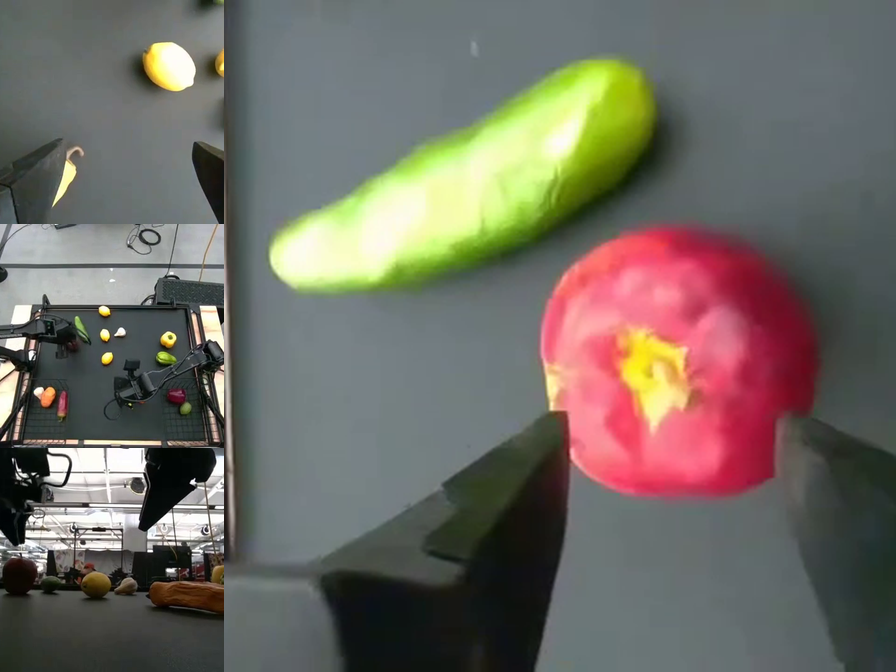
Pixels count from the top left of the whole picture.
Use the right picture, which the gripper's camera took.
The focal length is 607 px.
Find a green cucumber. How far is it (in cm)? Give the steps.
Location: (470, 177)
Endpoints: (440, 138), (503, 253)
Size in pixels = √((503 - 440)² + (253 - 138)²) = 131 px
True size ≈ 4.4 cm
Distance from the camera = focal length × true size / size in pixels = 607 × 4.4 / 131 = 20.4 cm
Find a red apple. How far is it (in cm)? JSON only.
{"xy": [675, 365], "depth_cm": 14.4}
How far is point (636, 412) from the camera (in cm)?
14.7
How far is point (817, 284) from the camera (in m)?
0.209
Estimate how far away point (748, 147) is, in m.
0.208
